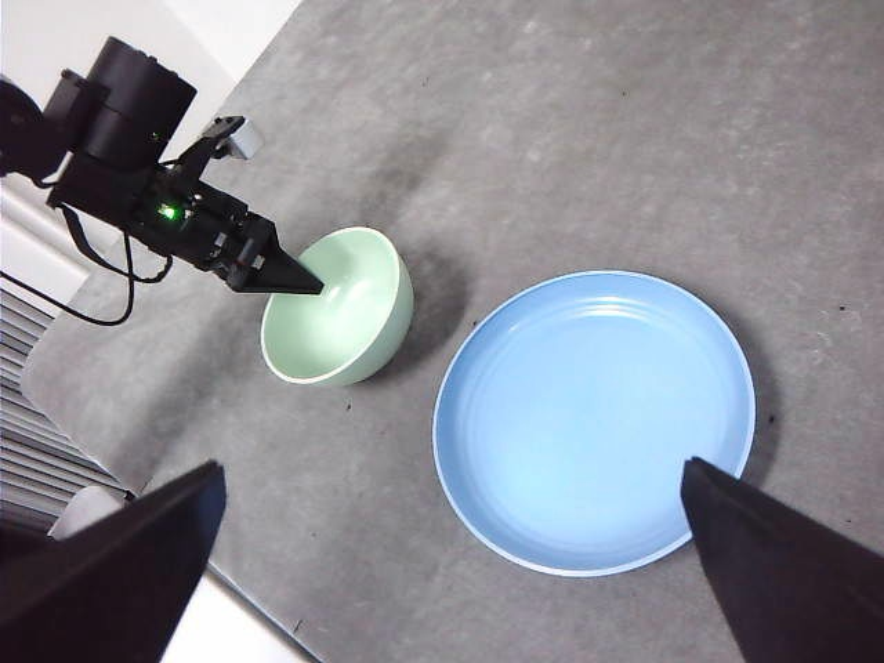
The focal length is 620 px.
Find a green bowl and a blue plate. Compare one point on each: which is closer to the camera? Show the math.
Green bowl: at (333, 337), depth ≈ 52.3 cm
Blue plate: at (602, 379), depth ≈ 40.9 cm
Comparison: 40.9 < 52.3
Closer to the camera: blue plate
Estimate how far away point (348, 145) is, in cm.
67.0
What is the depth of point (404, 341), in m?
0.500
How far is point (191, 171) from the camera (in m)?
0.434
